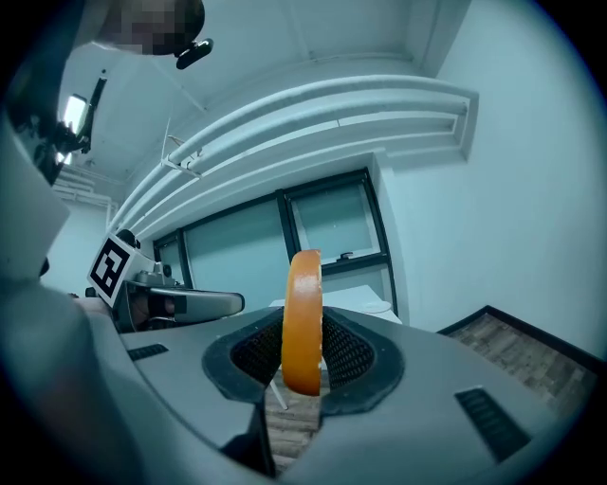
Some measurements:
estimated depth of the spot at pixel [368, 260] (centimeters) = 127.4
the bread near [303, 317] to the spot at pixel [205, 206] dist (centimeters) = 168.8
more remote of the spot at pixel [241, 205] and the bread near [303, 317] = spot at pixel [241, 205]
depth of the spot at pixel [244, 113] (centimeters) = 64.8
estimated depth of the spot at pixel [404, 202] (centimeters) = 96.1
